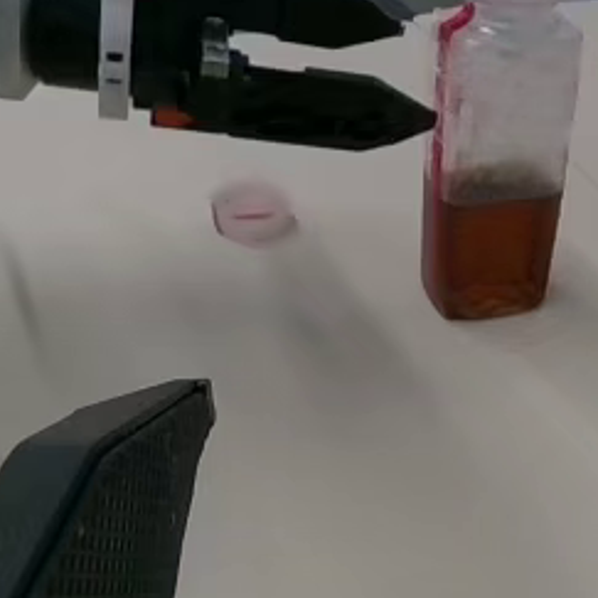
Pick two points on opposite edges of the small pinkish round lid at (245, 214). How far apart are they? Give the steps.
Physical span ≈ 4.0 cm
Edge pixels: (212, 214), (294, 214)
Span in the image = 294 - 212 = 82 px
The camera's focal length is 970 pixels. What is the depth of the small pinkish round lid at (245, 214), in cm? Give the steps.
Distance from the camera = focal length × physical span / span in the image = 970 × 4.0 / 82 = 47.3 cm
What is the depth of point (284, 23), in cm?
38.3
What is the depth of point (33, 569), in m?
0.063
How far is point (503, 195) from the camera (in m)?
0.388
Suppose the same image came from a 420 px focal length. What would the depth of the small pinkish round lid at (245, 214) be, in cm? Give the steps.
Distance from the camera = focal length × physical span / span in the image = 420 × 4.0 / 82 = 20.5 cm
